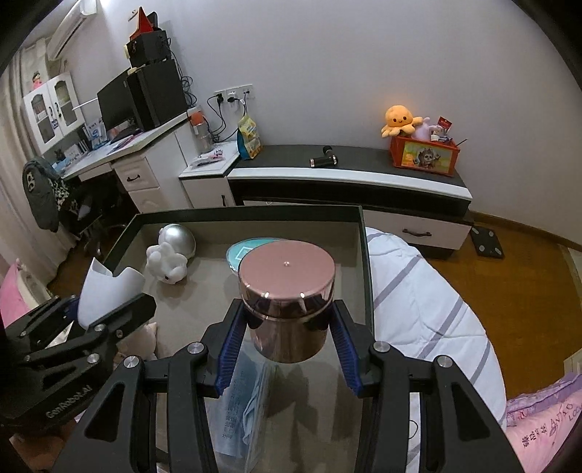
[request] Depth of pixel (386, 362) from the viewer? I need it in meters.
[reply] That's 0.065 m.
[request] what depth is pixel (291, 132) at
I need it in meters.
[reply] Close to 1.138 m.
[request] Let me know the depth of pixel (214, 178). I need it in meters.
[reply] It's roughly 1.035 m from the lens.
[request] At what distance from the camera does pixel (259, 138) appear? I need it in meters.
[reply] Looks like 1.207 m.
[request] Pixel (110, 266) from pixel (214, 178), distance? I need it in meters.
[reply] Around 0.920 m, point to point.
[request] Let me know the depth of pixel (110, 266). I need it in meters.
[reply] About 0.207 m from the camera.
